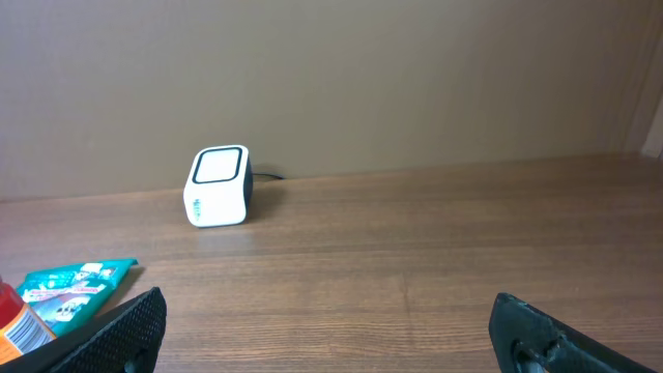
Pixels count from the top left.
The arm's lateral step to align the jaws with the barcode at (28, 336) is 0.190 m left.
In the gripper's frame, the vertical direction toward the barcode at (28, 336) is down.
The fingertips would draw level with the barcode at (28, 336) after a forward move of 0.079 m.
